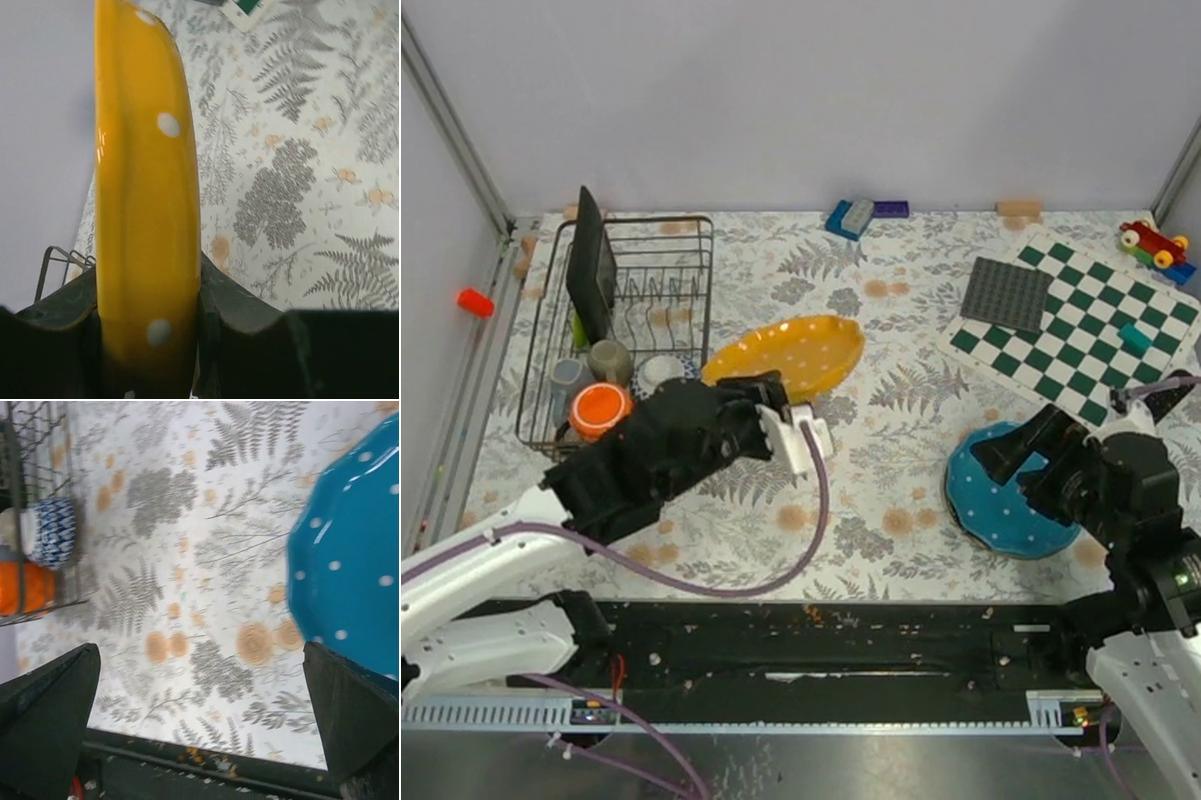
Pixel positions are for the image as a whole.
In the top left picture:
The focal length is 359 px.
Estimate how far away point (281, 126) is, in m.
0.401
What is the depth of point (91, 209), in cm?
69.5
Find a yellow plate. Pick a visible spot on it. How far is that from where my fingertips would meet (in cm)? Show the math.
Where the fingertips would meet: pixel (156, 248), depth ≈ 14.9 cm
Yellow plate: pixel (145, 151), depth ≈ 8.0 cm
Ahead = object depth - fingertip depth = 8.0 - 14.9 = -6.9 cm
Right of the fingertips ≈ -0.2 cm
Down from the fingertips ≈ -3.0 cm
Distance = √(ahead² + right² + down²) = √((-6.9)² + (-0.2)² + (-3.0)²) = 7.5 cm
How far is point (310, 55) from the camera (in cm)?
38.6
